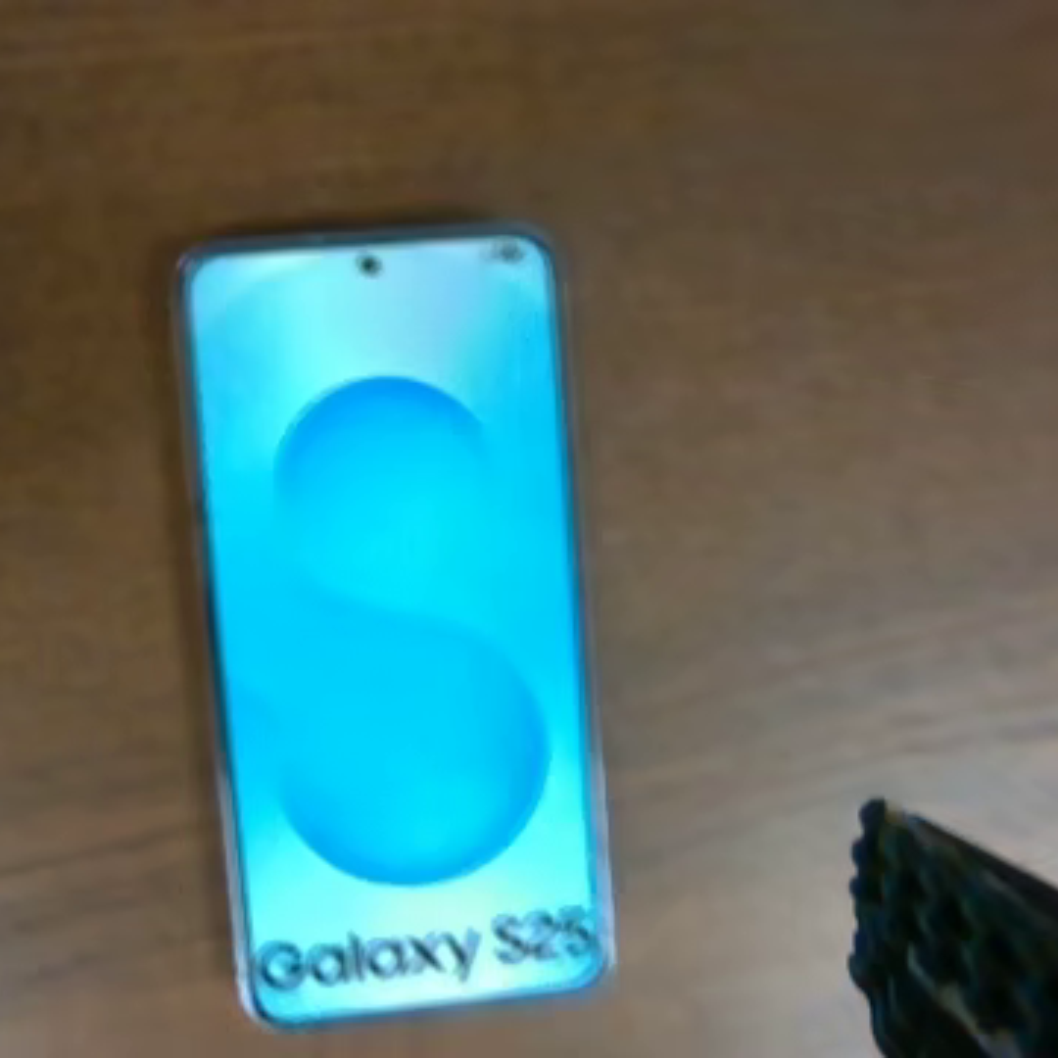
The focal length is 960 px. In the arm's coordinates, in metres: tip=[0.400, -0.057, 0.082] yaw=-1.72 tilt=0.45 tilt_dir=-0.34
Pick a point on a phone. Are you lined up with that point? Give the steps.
Phone: at (377, 401)
Going straight down, the gripper lands at: (369, 704)
Error right in the picture ≈ 0.002 m
Error up in the picture ≈ 0.056 m
Picture right, in the arm's axes = (cos(yaw), sin(yaw)) = (cos(-1.72), sin(-1.72)) = (-0.149, -0.989)
Picture up, in the arm's axes = (-sin(yaw), cos(yaw)) = (0.989, -0.149)
Move = error right × picture right + error up × picture up = 0.002 × (-0.149, -0.989) + 0.056 × (0.989, -0.149) = (0.055, -0.010) m
Target = tip + move = (0.400, -0.057) + (0.055, -0.010) = (0.455, -0.067) m
Length of the move = √(0.055² + (-0.010)²) = 0.056 m
Lined up (within 0.02 m)? 0.056 ≥ 0.02, so no
